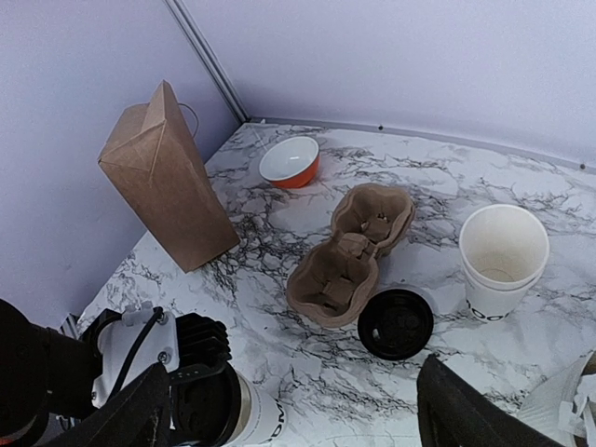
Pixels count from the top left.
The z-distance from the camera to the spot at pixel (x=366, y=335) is 14 inches.
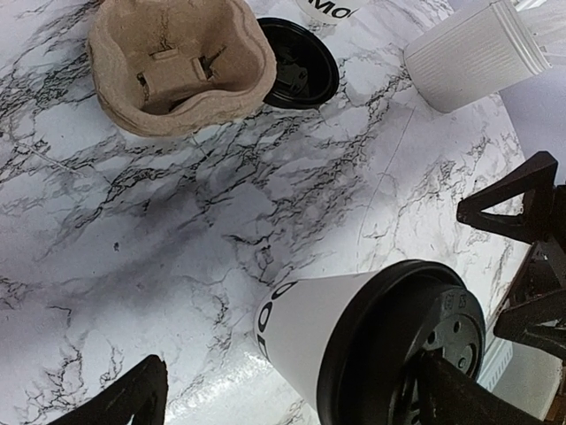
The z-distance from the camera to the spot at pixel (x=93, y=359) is 6 inches.
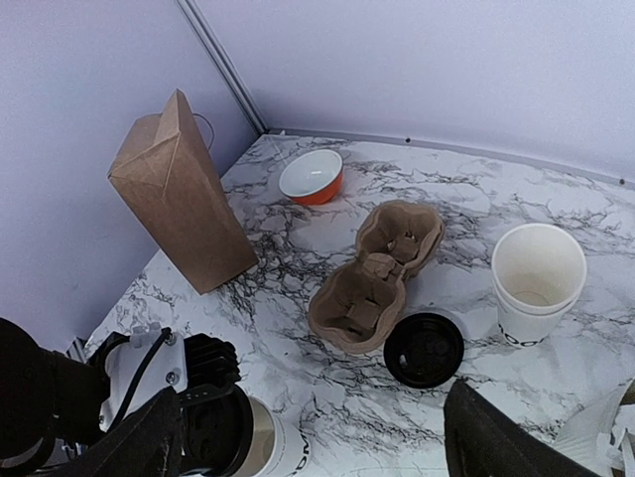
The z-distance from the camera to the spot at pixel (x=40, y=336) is 23 inches.
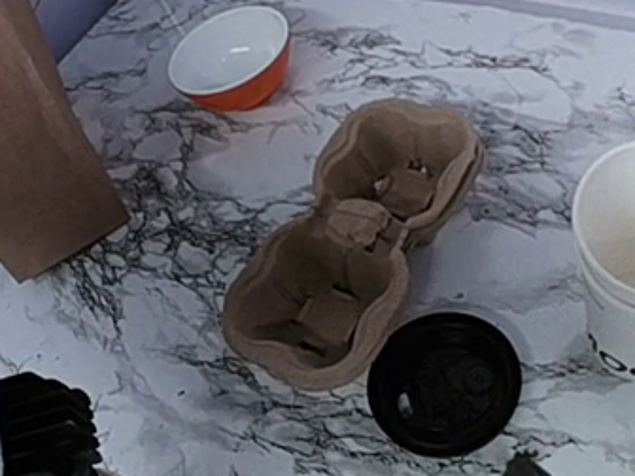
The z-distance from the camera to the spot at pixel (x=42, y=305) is 21 inches.
